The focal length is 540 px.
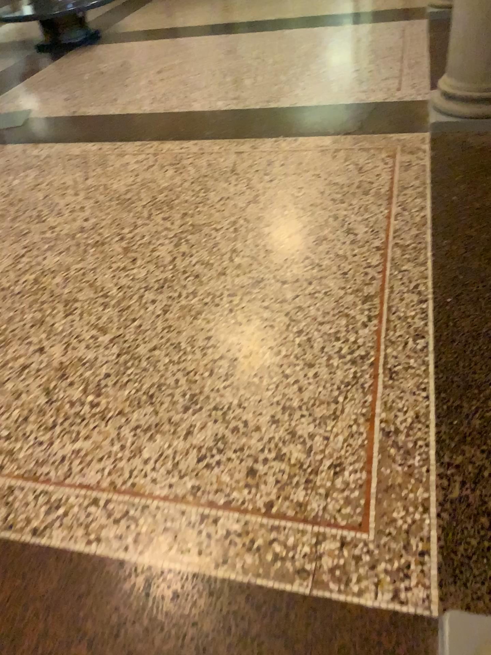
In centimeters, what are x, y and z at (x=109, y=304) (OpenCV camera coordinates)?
(-57, -7, 231)

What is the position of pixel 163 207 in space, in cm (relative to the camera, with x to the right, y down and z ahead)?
(-44, -61, 294)

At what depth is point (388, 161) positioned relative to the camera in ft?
9.98

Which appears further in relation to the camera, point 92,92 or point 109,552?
point 92,92

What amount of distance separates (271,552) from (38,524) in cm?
68

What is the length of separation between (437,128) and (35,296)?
251 cm

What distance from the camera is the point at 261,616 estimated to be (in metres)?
1.29

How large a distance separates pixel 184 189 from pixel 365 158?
3.45 ft

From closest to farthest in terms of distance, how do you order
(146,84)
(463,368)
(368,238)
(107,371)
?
(463,368) < (107,371) < (368,238) < (146,84)

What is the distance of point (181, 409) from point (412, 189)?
1718mm

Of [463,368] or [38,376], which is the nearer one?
[463,368]

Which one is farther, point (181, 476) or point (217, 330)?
point (217, 330)

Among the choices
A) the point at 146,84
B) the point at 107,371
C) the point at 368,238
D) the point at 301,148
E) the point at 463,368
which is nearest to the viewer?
the point at 463,368

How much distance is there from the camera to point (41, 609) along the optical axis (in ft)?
4.44

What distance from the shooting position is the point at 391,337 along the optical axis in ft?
6.41

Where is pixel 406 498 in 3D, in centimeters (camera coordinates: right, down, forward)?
(44, 48, 147)

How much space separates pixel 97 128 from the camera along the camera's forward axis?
405cm

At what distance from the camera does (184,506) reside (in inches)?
60.5

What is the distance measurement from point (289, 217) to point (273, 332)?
86cm

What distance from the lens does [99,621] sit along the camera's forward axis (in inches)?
51.6

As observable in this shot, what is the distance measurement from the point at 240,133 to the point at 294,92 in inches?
31.0

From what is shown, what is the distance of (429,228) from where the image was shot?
2471 mm

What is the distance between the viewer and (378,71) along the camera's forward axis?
13.8ft
